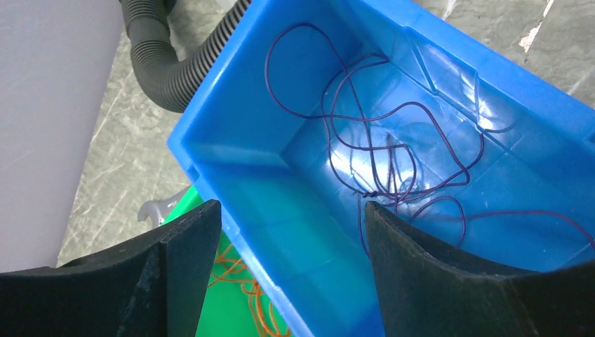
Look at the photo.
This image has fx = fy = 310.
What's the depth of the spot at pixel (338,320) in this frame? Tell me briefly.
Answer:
Approximately 16.5 cm.
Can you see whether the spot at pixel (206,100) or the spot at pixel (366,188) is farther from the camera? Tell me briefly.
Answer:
the spot at pixel (366,188)
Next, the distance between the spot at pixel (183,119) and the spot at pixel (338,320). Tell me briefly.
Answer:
~15.6 cm
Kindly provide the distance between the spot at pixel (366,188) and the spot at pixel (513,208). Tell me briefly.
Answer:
Just about 10.0 cm.
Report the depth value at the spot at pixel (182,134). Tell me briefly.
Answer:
Roughly 20.0 cm from the viewpoint.
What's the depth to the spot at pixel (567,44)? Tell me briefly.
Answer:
The depth is 18.9 cm.
